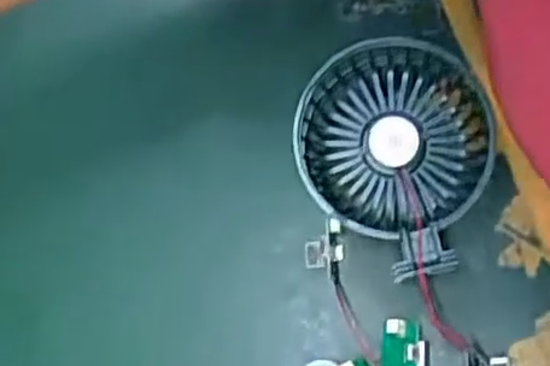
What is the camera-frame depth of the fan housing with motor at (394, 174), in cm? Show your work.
Opposite edges: (397, 37), (397, 281)
Actual span across the view ≈ 11.6 cm
Span in the image = 281 − 37 = 244 px
Focal length ≈ 770 px
Distance from the camera = focal length × actual span / span in the image = 770 × 11.6 / 244 = 36.6 cm
